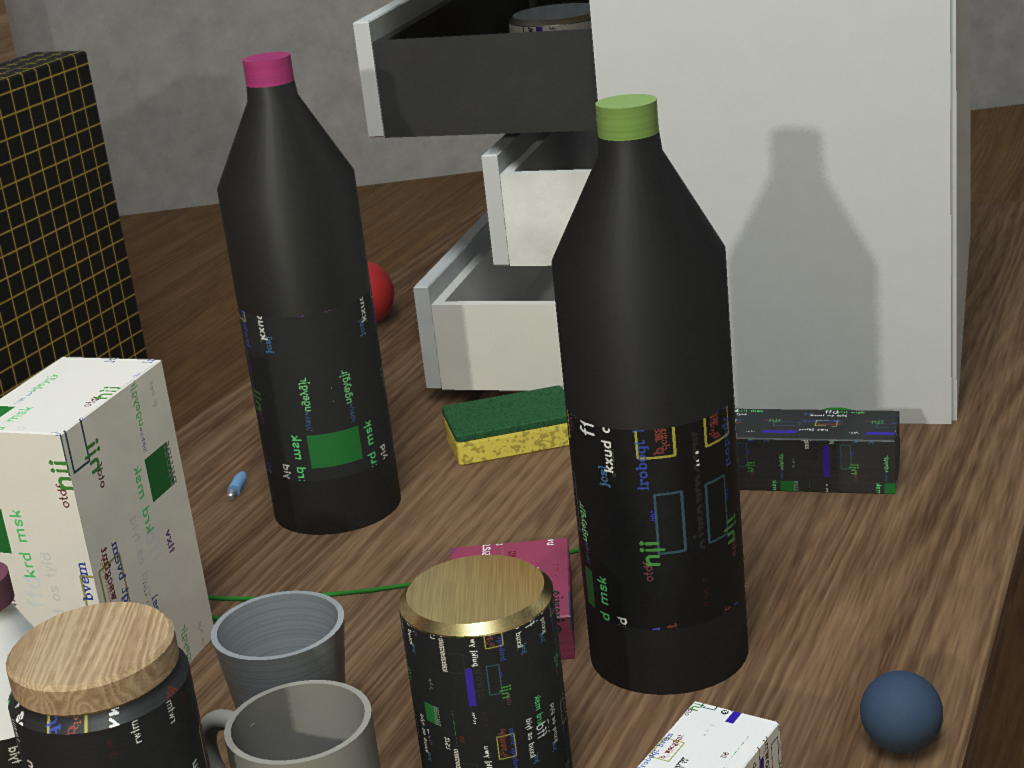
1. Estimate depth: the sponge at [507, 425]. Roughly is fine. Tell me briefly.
Depth: 117 centimeters.
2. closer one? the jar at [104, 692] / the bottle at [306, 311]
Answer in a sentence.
The jar is the nearer one.
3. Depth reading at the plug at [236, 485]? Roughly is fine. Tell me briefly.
Around 116 centimeters.
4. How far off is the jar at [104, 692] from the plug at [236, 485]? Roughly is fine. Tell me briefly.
Just about 51 centimeters.
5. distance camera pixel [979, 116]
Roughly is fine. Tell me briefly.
Somewhere near 449 centimeters.
